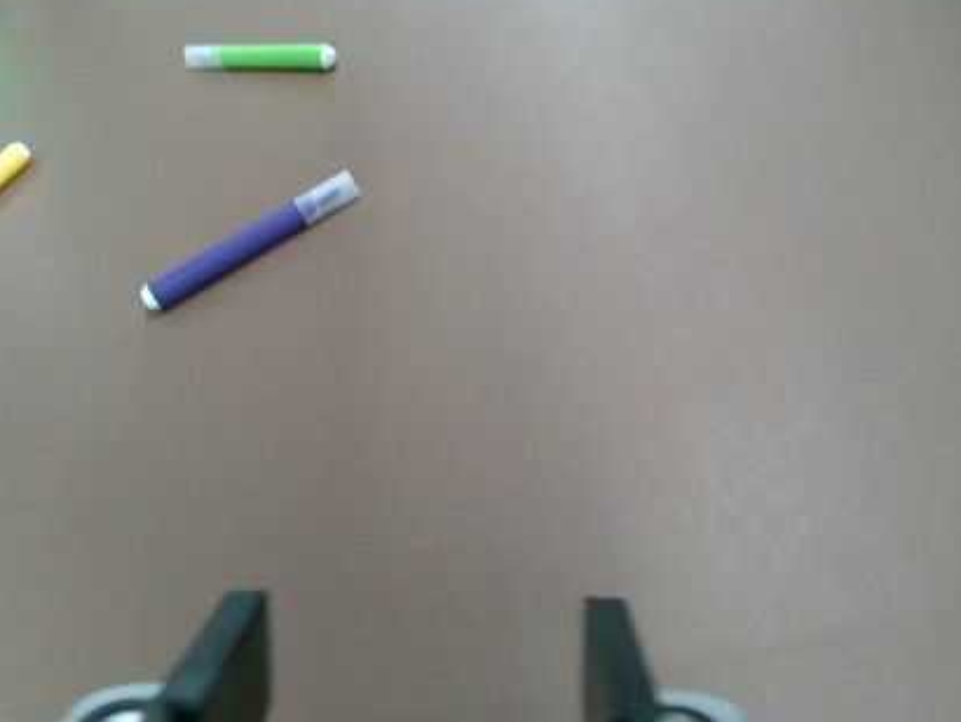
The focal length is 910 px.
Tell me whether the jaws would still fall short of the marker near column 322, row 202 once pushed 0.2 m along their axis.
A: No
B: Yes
B
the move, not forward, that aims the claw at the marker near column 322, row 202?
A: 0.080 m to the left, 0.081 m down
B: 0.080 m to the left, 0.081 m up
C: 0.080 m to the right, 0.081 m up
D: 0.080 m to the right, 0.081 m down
B
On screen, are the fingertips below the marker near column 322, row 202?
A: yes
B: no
A
